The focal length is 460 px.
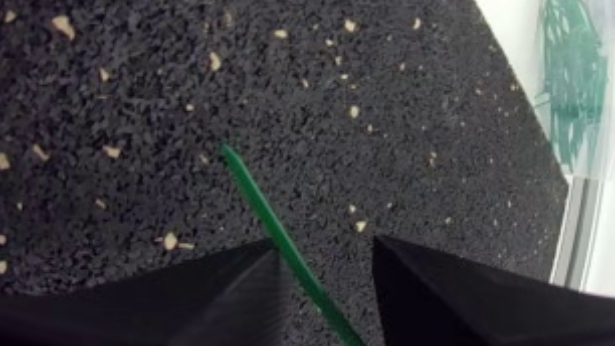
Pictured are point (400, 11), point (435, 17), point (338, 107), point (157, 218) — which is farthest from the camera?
point (435, 17)

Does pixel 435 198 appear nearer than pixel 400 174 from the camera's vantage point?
No

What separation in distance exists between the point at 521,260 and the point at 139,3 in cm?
35.9

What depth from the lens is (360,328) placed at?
0.206 metres

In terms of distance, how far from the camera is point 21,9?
9.6cm

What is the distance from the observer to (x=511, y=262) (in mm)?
343

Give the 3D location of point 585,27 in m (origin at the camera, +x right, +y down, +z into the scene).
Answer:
(0.265, -0.134, 0.361)

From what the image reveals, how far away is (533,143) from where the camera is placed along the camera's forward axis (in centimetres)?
36.1

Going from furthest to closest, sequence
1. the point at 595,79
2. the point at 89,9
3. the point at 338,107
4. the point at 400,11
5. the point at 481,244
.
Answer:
1. the point at 595,79
2. the point at 481,244
3. the point at 400,11
4. the point at 338,107
5. the point at 89,9

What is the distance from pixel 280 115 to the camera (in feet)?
0.531

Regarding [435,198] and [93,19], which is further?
[435,198]

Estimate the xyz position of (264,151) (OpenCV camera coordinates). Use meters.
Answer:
(-0.015, -0.007, 0.159)

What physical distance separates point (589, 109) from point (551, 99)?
0.042 m

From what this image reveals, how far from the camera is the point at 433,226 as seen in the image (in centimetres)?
24.4

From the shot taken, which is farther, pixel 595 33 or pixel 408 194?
pixel 595 33

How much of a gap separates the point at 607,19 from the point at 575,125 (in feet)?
0.355

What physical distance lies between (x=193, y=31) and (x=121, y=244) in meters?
0.068

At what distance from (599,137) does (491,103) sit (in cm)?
17.2

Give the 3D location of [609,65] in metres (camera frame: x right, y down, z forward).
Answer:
(0.263, -0.088, 0.327)

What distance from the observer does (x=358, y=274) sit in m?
0.201

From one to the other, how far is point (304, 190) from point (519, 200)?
241 mm

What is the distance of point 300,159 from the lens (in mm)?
171

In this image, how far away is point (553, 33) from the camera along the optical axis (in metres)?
0.385
